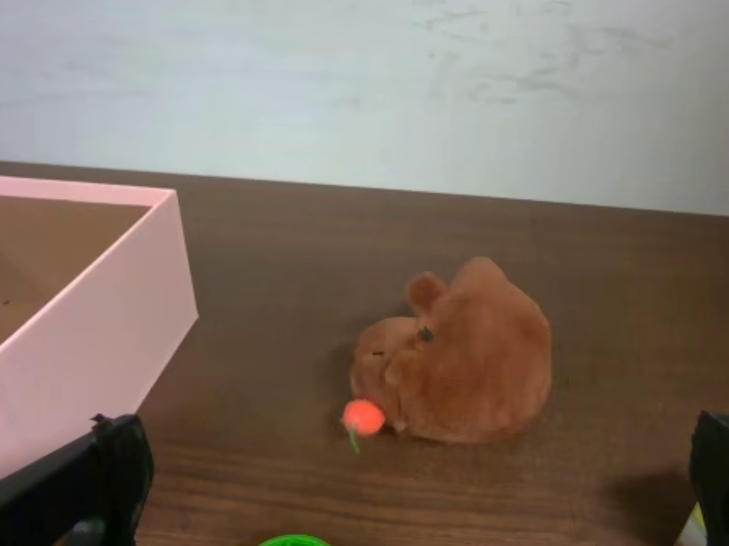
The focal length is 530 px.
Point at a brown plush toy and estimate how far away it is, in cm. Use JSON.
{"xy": [450, 368], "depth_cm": 27.8}
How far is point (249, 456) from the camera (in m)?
0.291
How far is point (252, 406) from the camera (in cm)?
32.3
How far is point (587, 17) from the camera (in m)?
0.530
